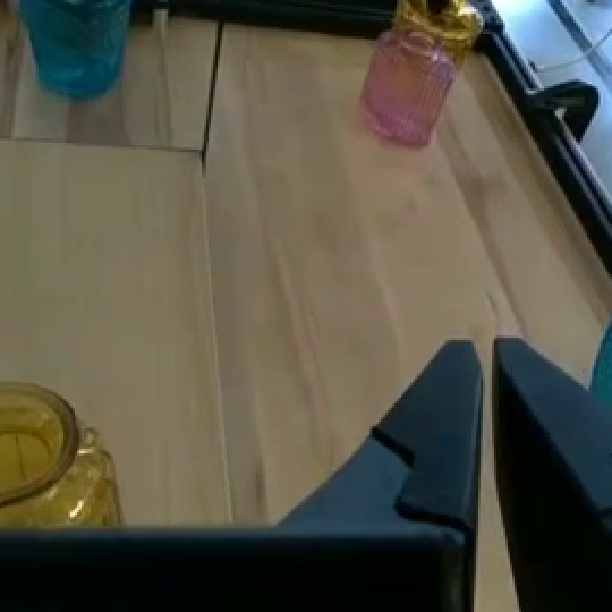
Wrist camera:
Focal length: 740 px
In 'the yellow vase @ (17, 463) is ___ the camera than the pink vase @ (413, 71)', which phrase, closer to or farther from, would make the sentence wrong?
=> Farther from.
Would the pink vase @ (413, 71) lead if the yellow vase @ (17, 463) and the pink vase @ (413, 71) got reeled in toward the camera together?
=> No.
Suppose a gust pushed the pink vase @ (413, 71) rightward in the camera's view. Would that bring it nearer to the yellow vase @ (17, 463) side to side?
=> No.
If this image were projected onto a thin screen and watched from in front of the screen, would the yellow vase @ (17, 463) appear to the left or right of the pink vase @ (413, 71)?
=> Left.
